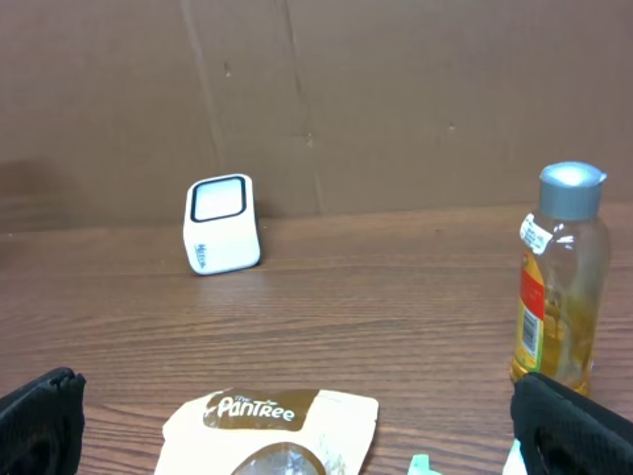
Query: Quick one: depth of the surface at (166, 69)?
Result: 60.7 centimetres
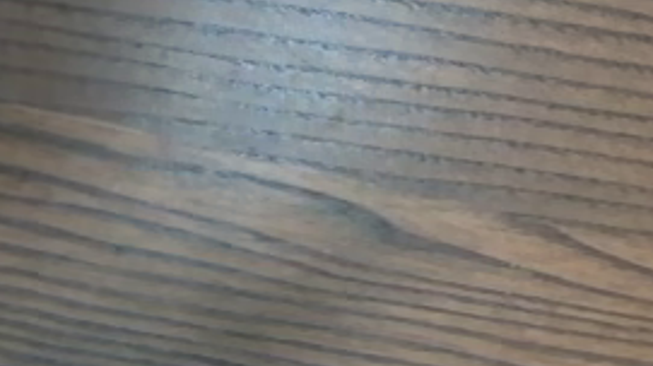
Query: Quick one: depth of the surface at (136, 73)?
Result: 19.9 centimetres
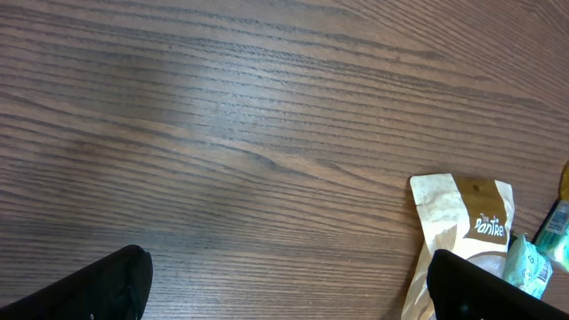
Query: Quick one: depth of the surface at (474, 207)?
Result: 26.1 centimetres
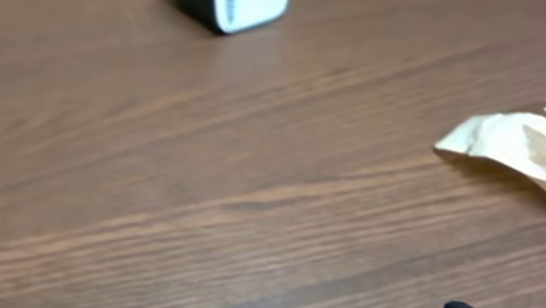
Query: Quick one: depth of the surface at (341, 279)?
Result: 26.1 centimetres
